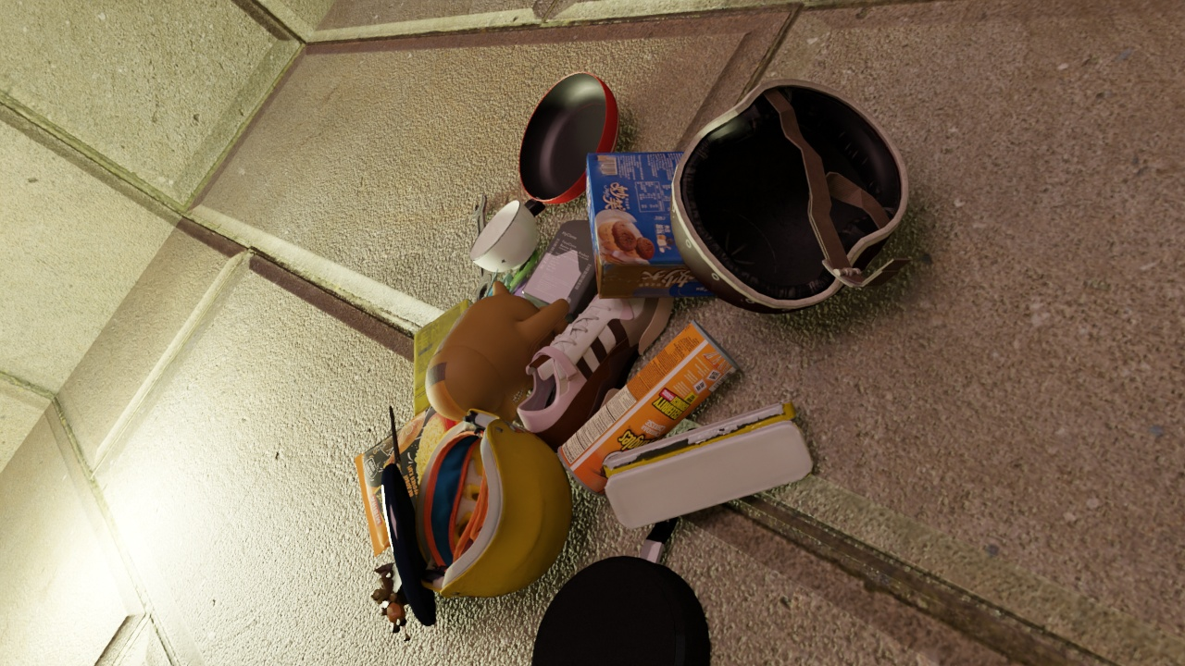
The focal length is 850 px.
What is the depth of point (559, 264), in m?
1.16
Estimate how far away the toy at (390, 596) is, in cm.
108.3
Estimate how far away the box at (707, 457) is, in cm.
88.0
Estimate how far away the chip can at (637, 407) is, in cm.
96.2
